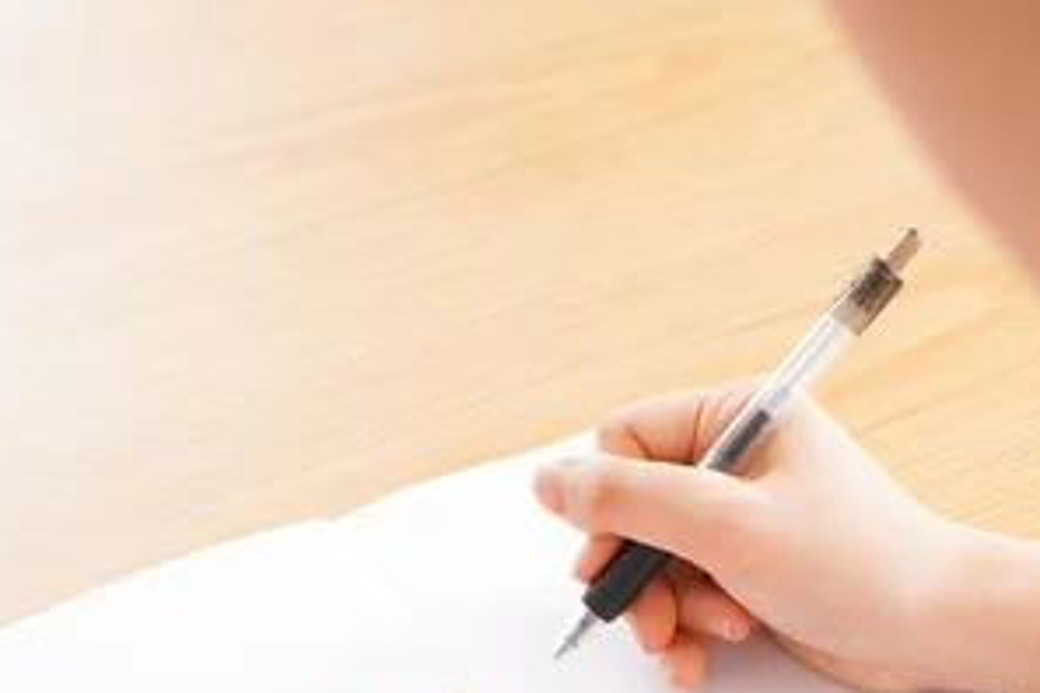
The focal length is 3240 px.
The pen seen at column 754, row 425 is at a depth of 32.0 inches.
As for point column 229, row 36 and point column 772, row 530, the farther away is point column 229, row 36.
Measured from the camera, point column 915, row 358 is 35.1 inches away.
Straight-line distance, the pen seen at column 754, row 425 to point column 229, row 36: 11.4 inches.
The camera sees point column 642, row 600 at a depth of 31.3 inches.
